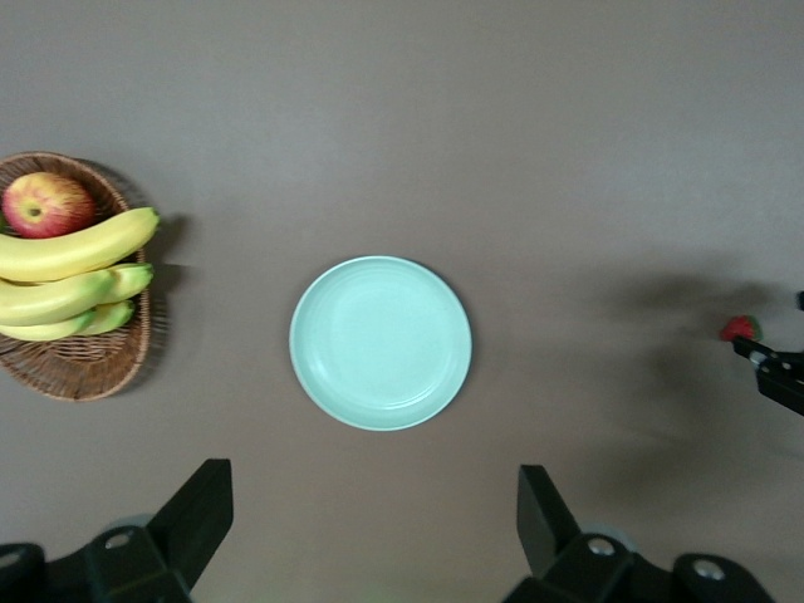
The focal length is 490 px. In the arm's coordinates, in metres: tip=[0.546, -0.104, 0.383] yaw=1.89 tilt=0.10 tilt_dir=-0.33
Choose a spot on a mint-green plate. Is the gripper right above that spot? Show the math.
Mint-green plate: pixel (381, 336)
Going straight down, the gripper lands at: (417, 305)
Gap right in the picture: about -0.041 m
Gap up in the picture: about -0.036 m
Picture right, in the arm's axes = (cos(yaw), sin(yaw)) = (cos(1.89), sin(1.89)) = (-0.314, 0.949)
Picture up, in the arm's axes = (-sin(yaw), cos(yaw)) = (-0.949, -0.314)
Move = gap right * picture right + gap up * picture up = -0.041 * (-0.314, 0.949) + (-0.036) * (-0.949, -0.314) = (0.047, -0.028) m
New position = tip + move = (0.546, -0.104) + (0.047, -0.028) = (0.593, -0.132) m
Length of the move = sqrt(0.047^2 + (-0.028)^2) = 0.055 m
Lined up (within 0.02 m)? 0.055 >= 0.02, so no
